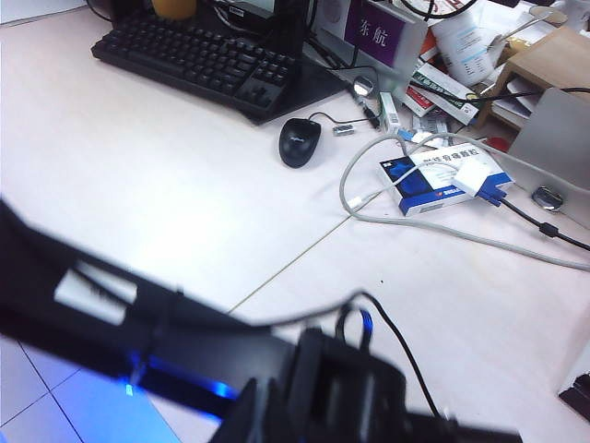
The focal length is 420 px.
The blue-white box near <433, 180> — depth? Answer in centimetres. About 63.4 centimetres
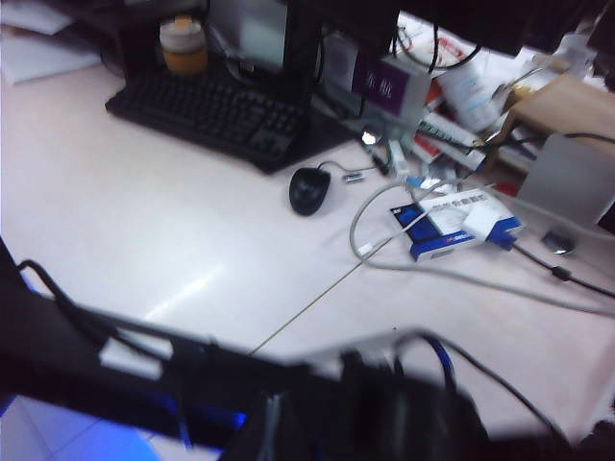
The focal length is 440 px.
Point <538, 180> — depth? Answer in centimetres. About 65.5 centimetres
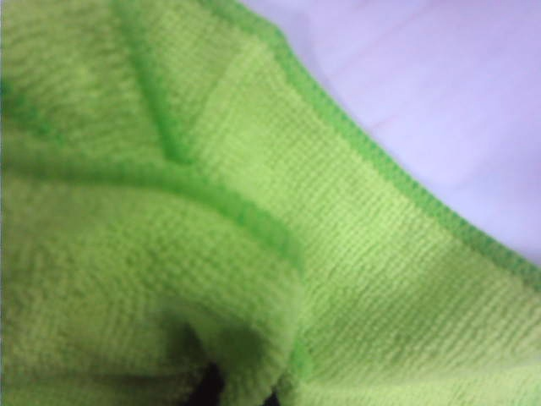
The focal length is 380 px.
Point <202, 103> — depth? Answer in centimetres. About 9.4 centimetres
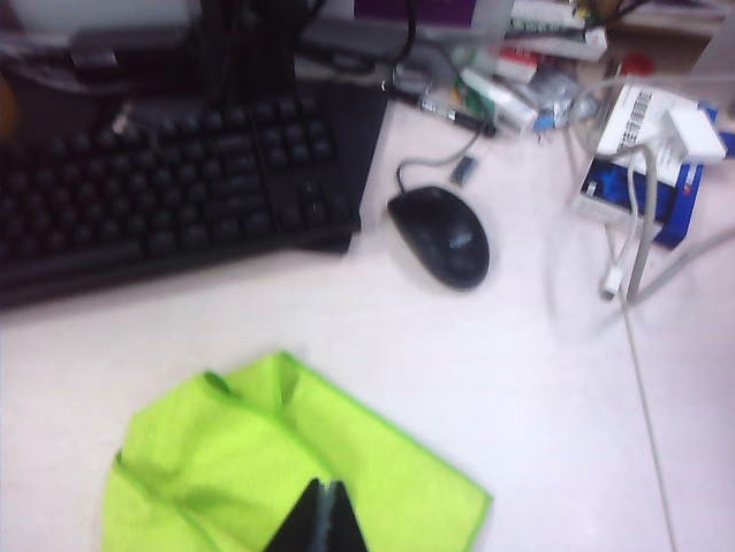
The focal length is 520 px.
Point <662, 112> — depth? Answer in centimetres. About 51.8 centimetres
